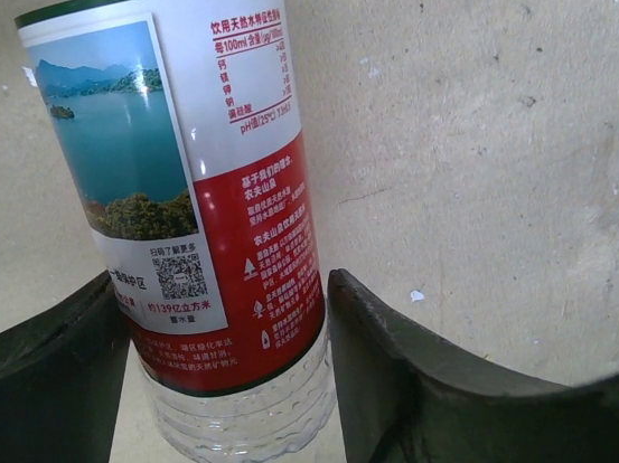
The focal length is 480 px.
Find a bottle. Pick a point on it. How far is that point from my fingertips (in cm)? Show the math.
Where the fingertips would meet: pixel (232, 277), depth ≈ 14.8 cm
Bottle: pixel (156, 38), depth ≈ 8.7 cm
Ahead = object depth - fingertip depth = 8.7 - 14.8 = -6.1 cm
Right of the fingertips ≈ -1.1 cm
Down from the fingertips ≈ -5.3 cm
Total distance = sqrt(ahead^2 + right^2 + down^2) = sqrt((-6.1)^2 + (-1.1)^2 + (-5.3)^2) = 8.2 cm
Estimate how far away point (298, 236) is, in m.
0.115
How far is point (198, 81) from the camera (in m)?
0.091
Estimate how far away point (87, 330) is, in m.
0.103
